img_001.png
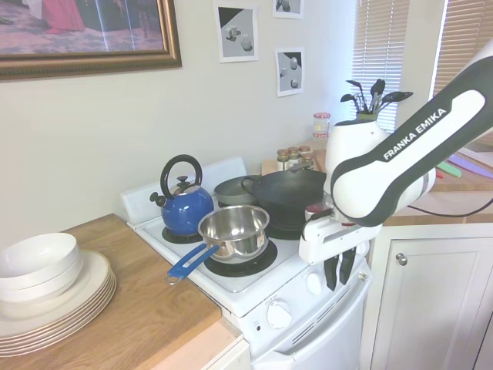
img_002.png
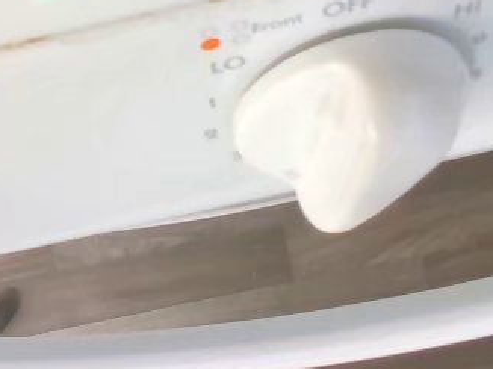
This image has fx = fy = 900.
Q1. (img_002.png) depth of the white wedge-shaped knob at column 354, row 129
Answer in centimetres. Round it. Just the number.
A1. 17

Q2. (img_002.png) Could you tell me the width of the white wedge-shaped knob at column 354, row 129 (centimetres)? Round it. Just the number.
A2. 5

